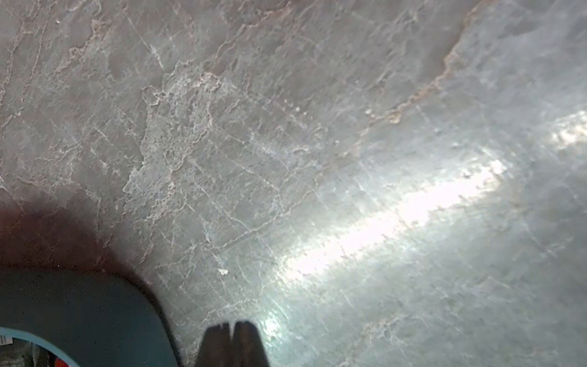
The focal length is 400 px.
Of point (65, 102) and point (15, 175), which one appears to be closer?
point (65, 102)

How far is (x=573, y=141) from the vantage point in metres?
0.162

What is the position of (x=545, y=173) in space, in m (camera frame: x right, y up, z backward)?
(0.092, 0.005, -0.169)

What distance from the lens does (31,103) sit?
0.729 ft

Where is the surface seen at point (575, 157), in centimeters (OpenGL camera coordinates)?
(10.0, 1.0, -16.4)

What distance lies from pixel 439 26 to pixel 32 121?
232 mm

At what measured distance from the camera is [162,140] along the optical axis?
20.8cm

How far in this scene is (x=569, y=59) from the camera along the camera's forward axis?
150 mm

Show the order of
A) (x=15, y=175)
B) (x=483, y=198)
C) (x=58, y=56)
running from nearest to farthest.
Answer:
(x=483, y=198) < (x=58, y=56) < (x=15, y=175)

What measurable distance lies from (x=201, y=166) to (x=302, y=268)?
0.072 m

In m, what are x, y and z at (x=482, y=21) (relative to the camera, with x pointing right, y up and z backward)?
(0.066, 0.054, -0.150)

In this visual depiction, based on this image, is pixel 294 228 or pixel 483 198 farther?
pixel 294 228

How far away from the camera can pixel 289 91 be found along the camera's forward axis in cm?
17.9

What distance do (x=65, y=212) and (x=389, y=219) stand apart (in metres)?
0.207

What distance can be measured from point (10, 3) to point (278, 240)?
194 mm

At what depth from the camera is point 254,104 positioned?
0.609 feet

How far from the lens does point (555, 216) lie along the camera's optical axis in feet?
0.578

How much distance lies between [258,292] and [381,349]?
0.068 metres

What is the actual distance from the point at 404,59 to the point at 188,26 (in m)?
0.095

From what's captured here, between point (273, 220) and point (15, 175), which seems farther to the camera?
point (15, 175)

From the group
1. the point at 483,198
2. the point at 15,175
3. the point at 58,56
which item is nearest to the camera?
the point at 483,198

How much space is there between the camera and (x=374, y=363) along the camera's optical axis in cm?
23.6

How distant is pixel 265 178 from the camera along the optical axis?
0.202 meters
